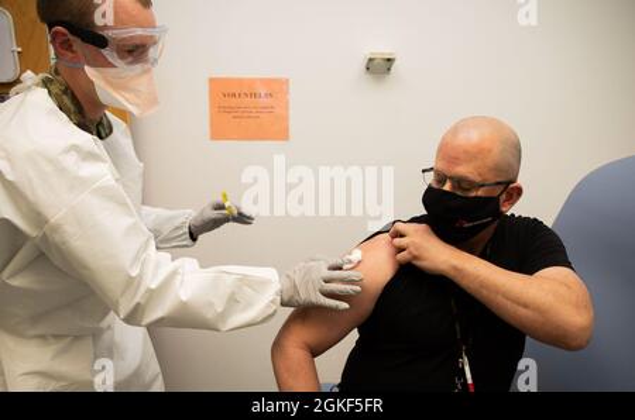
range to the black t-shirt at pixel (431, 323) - 96.4 centimeters
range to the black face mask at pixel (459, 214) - 97.5 centimeters
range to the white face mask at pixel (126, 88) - 101.0 centimeters
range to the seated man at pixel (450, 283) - 99.2 centimeters
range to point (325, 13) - 150.1 centimeters
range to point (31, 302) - 94.1 centimeters
